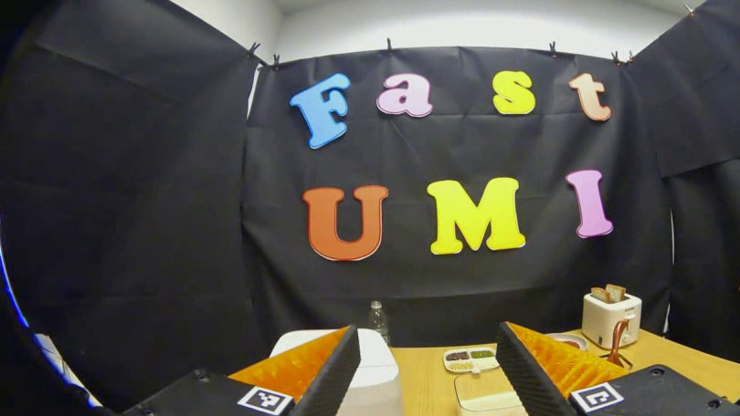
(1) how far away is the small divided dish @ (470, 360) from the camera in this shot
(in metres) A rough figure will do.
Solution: 0.65 metres.
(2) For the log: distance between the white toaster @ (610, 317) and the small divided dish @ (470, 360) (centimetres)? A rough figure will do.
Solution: 39 centimetres.
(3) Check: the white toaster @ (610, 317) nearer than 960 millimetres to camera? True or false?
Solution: True.
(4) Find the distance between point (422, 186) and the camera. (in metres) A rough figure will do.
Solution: 1.00 metres.
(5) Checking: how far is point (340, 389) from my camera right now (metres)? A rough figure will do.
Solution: 0.11 metres.
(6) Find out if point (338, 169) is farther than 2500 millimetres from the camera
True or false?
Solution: False.
